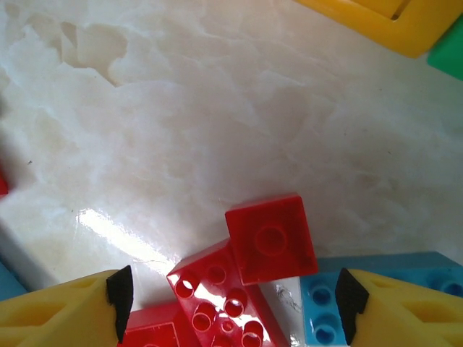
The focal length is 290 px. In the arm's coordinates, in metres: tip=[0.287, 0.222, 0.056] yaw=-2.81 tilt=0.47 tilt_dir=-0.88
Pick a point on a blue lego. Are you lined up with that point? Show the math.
Blue lego: pixel (431, 270)
Where the gripper would land: (243, 260)
Error right in the image ≈ 0.073 m
Error up in the image ≈ -0.002 m
Image right, in the arm's axes = (cos(yaw), sin(yaw)) = (cos(-2.81), sin(-2.81)) = (-0.946, -0.326)
Image up, in the arm's axes = (-sin(yaw), cos(yaw)) = (0.326, -0.946)
Move = error right × image right + error up × image up = 0.073 × (-0.946, -0.326) + (-0.002) × (0.326, -0.946) = (-0.070, -0.022) m
Goal = tip + move = (0.287, 0.222) + (-0.070, -0.022) = (0.217, 0.200) m
Length of the move = √((-0.070)² + (-0.022)²) = 0.073 m
Lined up (within 0.02 m)? 0.073 ≥ 0.02, so no
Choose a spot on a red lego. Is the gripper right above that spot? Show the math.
Red lego: pixel (272, 246)
Where the gripper would land: (243, 260)
Error right in the image ≈ 0.012 m
Error up in the image ≈ 0.007 m
Image right, in the arm's axes = (cos(yaw), sin(yaw)) = (cos(-2.81), sin(-2.81)) = (-0.946, -0.326)
Image up, in the arm's axes = (-sin(yaw), cos(yaw)) = (0.326, -0.946)
Move = error right × image right + error up × image up = 0.012 × (-0.946, -0.326) + 0.007 × (0.326, -0.946) = (-0.009, -0.011) m
Goal = tip + move = (0.287, 0.222) + (-0.009, -0.011) = (0.278, 0.211) m
Length of the move = √((-0.009)² + (-0.011)²) = 0.014 m
Lined up (within 0.02 m)? 0.014 < 0.02, so yes
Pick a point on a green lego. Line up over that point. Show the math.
Green lego: pixel (445, 56)
Where the gripper would land: (243, 260)
Error right in the image ≈ 0.069 m
Error up in the image ≈ 0.076 m
Image right, in the arm's axes = (cos(yaw), sin(yaw)) = (cos(-2.81), sin(-2.81)) = (-0.946, -0.326)
Image up, in the arm's axes = (-sin(yaw), cos(yaw)) = (0.326, -0.946)
Move = error right × image right + error up × image up = 0.069 × (-0.946, -0.326) + 0.076 × (0.326, -0.946) = (-0.040, -0.094) m
Goal = tip + move = (0.287, 0.222) + (-0.040, -0.094) = (0.247, 0.128) m
Length of the move = √((-0.040)² + (-0.094)²) = 0.102 m
Lined up before moving (within 0.02 m)? 0.102 ≥ 0.02, so no
